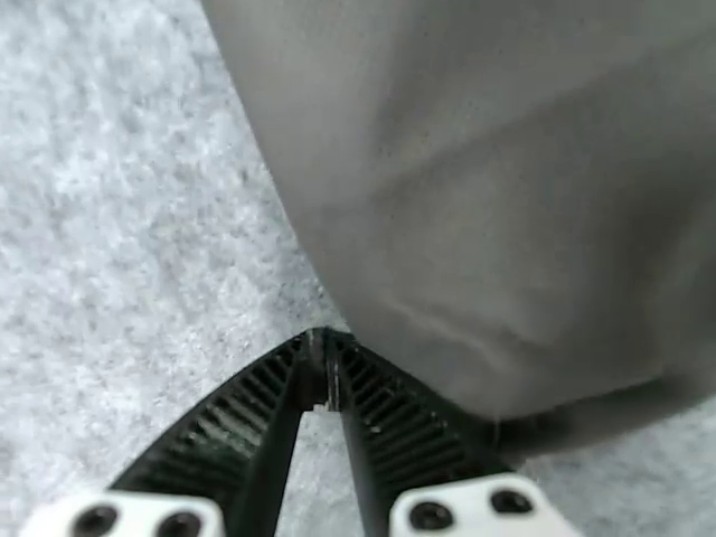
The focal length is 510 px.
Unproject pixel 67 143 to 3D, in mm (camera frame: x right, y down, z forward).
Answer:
(-64, -27, 118)

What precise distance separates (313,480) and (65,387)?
73mm

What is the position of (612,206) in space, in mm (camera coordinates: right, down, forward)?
(62, -13, 119)

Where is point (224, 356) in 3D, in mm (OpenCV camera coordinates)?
(-32, 25, 136)

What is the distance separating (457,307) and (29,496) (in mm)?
138

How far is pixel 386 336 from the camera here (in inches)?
5.12

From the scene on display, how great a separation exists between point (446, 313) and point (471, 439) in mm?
43

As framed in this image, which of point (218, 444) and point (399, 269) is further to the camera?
point (399, 269)

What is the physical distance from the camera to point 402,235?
0.408 ft

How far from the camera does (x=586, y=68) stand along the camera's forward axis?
110mm

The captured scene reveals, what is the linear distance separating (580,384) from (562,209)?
46mm

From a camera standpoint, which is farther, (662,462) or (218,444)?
(662,462)

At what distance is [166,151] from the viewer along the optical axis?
11.9cm

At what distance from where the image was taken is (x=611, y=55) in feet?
0.36

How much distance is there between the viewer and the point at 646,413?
0.435ft

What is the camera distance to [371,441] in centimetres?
9.0

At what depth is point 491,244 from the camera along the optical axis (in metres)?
0.12

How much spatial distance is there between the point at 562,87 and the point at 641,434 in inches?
3.68

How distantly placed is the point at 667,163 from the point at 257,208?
9.4 cm

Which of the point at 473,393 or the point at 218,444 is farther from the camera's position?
the point at 473,393

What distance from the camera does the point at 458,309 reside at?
0.423 feet
